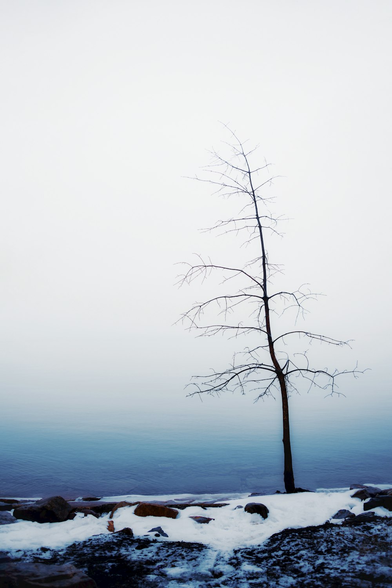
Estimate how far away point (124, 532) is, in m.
6.336
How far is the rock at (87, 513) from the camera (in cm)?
728.9
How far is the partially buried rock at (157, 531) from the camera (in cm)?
636.3
